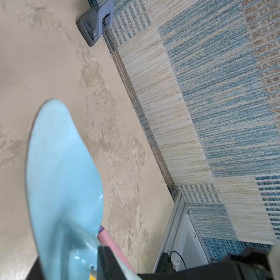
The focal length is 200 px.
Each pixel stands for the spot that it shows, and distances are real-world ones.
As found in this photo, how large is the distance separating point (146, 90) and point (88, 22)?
235mm

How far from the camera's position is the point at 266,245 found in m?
0.667

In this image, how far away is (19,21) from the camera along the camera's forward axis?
0.902 feet

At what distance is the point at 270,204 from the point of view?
61.3cm

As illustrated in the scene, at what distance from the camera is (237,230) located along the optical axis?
67.9 cm

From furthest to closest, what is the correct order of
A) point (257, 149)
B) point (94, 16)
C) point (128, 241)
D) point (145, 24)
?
point (257, 149) → point (145, 24) → point (94, 16) → point (128, 241)

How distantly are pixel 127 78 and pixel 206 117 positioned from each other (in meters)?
0.224

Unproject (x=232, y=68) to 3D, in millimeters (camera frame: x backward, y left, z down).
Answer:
(-507, -184, -142)

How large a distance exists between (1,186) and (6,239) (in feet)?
0.194

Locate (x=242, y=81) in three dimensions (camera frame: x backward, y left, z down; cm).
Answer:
(-51.3, -20.3, -11.6)

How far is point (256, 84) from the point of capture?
1.667ft

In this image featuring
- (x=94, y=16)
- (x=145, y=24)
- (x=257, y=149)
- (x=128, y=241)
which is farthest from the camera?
(x=257, y=149)

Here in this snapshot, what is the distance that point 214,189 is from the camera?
64.5cm

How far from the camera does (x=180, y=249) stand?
1.874 ft

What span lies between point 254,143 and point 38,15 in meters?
0.537

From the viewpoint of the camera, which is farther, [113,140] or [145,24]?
[145,24]

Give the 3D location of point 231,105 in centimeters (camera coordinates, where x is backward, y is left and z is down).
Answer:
(-53.7, -19.3, -7.4)

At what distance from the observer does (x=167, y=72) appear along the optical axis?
54.8cm

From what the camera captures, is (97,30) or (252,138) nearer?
(97,30)

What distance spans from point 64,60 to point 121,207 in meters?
0.291

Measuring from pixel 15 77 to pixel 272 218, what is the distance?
681 millimetres

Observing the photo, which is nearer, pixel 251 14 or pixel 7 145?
pixel 7 145

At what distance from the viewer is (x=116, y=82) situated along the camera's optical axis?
48.8cm
